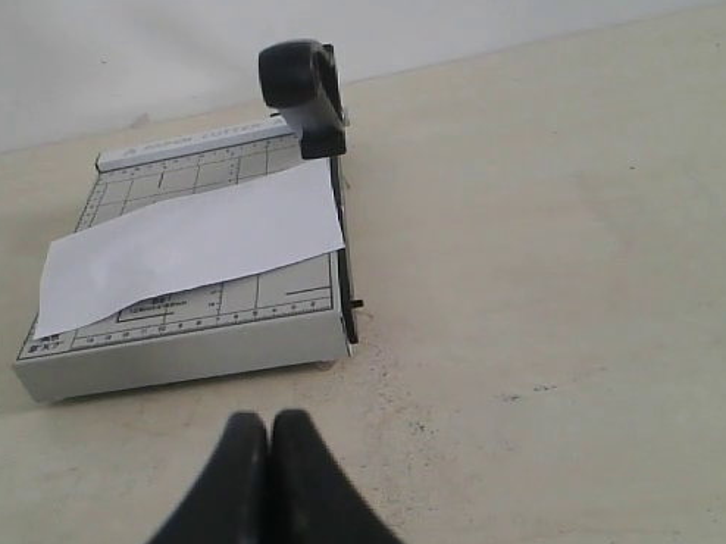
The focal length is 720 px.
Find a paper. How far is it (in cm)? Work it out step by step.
Pixel: (269, 222)
Opposite edges: (41, 288), (334, 200)
Size in pixels = √((334 − 41)² + (288 − 200)²) = 306 px
Actual size ≈ 18.3 cm
Distance = focal length × actual size / size in pixels = 720 × 18.3 / 306 = 43.1 cm
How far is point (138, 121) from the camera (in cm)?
70.1
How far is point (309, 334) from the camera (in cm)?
36.4
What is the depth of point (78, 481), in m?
0.36
